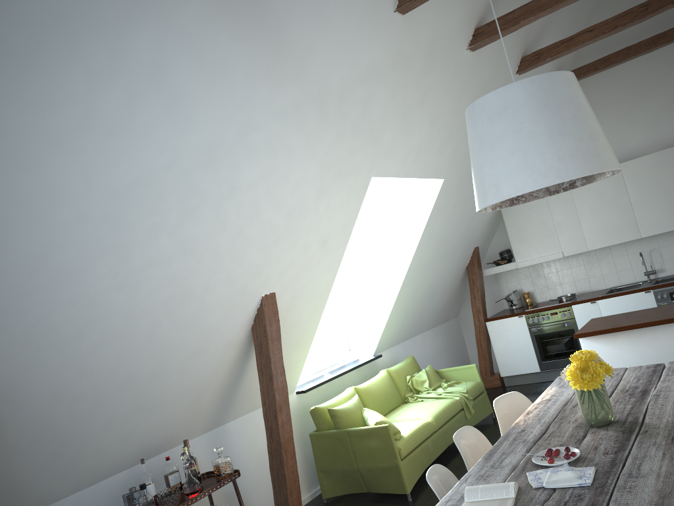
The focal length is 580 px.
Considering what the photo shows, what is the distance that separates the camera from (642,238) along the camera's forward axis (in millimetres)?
7196

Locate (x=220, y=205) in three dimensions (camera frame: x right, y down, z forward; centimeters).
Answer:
(-70, -28, 351)

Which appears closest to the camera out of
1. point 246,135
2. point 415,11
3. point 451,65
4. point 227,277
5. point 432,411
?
point 246,135

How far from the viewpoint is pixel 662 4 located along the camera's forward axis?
5.35 metres

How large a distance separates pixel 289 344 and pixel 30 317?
8.03ft

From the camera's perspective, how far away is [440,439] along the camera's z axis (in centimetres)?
535

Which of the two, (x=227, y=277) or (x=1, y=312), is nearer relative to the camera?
(x=1, y=312)

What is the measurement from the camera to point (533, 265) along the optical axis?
798cm

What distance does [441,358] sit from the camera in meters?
7.94

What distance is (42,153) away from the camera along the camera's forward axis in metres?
2.49

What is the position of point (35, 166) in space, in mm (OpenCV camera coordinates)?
(-1284, -369, 2488)

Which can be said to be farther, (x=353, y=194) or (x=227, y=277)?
(x=353, y=194)

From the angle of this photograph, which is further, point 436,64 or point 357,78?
point 436,64

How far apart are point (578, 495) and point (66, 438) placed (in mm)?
2745

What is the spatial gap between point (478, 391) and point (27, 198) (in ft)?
16.3

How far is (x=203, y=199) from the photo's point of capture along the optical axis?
11.1 ft

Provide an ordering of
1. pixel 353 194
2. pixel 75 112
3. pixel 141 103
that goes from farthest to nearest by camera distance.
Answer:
pixel 353 194
pixel 141 103
pixel 75 112

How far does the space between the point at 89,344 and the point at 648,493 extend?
2.72m

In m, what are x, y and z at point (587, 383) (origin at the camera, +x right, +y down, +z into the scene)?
(1.20, 0.62, 2.79)

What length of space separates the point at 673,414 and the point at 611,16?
237 inches

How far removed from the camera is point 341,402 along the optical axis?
5404 mm

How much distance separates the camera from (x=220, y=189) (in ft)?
11.3

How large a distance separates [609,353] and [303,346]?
2539 millimetres
